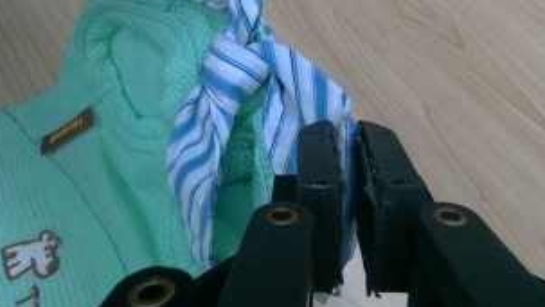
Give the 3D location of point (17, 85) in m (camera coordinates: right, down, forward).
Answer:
(-0.137, -0.037, 0.221)

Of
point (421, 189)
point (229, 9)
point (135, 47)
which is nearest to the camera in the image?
point (421, 189)

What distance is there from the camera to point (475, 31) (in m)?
0.23

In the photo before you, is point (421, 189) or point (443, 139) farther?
point (443, 139)

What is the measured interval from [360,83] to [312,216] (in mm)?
163

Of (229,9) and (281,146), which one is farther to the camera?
(229,9)

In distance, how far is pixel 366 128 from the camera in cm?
9.7

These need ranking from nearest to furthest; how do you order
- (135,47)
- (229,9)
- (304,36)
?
(229,9) < (135,47) < (304,36)

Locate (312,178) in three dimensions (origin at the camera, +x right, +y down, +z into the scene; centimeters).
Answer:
(0.8, 0.5, 7.6)

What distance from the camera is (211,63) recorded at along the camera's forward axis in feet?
0.32

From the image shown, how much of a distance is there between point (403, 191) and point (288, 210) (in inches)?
0.88

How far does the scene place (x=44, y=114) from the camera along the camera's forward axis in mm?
214

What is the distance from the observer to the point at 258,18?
119 mm

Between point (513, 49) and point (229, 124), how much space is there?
0.21 m

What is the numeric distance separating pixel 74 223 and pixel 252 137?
0.13m

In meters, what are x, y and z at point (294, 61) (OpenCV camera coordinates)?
(0.005, -0.023, 0.095)

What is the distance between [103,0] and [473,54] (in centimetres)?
19.9

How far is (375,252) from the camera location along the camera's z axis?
0.256 feet

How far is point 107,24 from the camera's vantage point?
152 millimetres

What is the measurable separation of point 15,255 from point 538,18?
1.047ft

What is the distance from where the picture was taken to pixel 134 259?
0.610ft

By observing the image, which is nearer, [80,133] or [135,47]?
[135,47]

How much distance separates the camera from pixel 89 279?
18.6 centimetres
